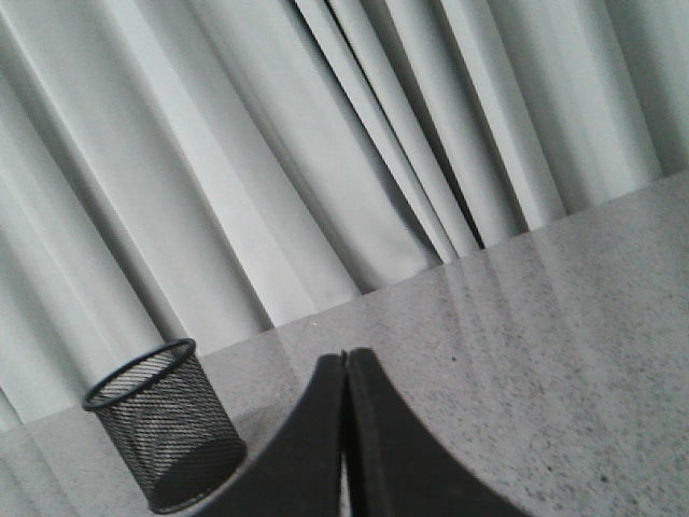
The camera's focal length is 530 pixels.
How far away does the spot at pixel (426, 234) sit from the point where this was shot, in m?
Approximately 0.695 m.

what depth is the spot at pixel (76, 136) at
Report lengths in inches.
Approximately 26.2 in.

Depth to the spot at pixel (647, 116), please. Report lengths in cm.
Approximately 64.7 cm.

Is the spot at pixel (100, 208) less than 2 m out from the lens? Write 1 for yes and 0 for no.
1

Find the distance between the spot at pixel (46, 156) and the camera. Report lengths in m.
Approximately 0.709 m.

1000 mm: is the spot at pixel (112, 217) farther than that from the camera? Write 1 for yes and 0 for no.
0

